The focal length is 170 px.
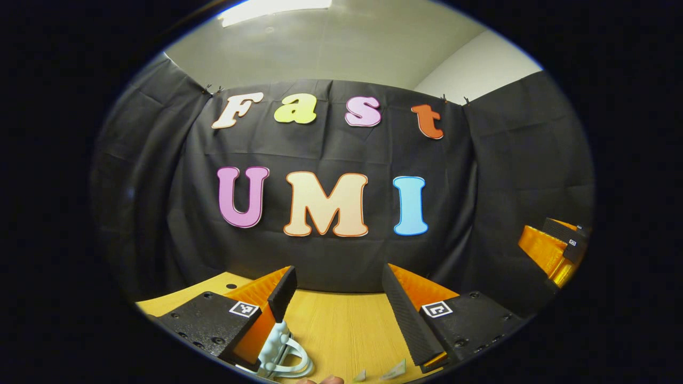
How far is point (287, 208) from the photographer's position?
0.667m

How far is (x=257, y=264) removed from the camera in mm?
655

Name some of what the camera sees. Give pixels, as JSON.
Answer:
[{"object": "looped handle", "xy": [305, 357]}, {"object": "wooden table", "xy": [341, 325]}]

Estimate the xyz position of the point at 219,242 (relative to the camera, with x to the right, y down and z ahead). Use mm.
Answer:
(-607, 273, 667)

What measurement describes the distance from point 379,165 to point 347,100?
417 mm

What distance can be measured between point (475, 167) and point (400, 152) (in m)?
0.470

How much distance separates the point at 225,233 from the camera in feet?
2.181

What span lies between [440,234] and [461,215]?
0.162 metres

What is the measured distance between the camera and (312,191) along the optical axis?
668 mm

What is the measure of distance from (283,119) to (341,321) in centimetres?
100.9

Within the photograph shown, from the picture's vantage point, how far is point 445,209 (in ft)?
2.250

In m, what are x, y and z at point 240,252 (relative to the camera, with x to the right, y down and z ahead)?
(-0.468, 0.309, 0.660)

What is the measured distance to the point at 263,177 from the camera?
660 mm

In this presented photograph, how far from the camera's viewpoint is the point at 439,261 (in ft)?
2.165

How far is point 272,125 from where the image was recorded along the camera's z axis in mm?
697
